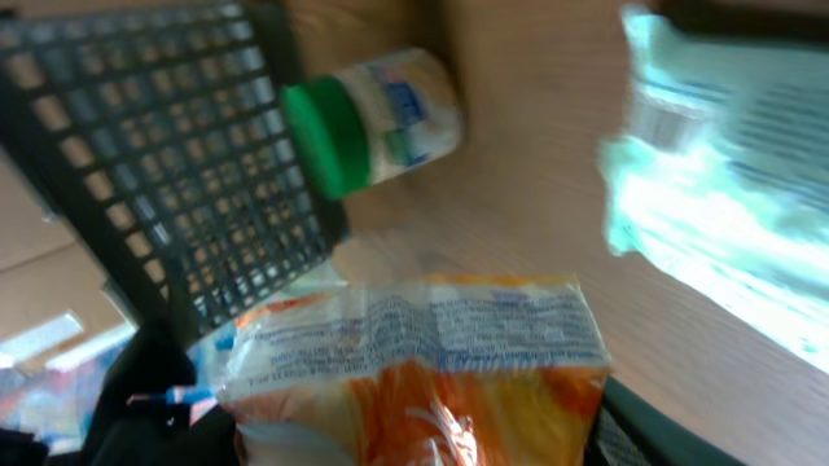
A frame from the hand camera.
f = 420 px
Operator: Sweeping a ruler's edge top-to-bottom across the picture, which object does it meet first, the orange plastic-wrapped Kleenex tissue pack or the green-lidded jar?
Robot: the green-lidded jar
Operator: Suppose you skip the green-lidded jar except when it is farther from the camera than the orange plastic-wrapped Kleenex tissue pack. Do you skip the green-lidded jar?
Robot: no
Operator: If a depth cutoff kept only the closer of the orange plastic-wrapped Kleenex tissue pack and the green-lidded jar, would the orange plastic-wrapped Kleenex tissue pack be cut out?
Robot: no
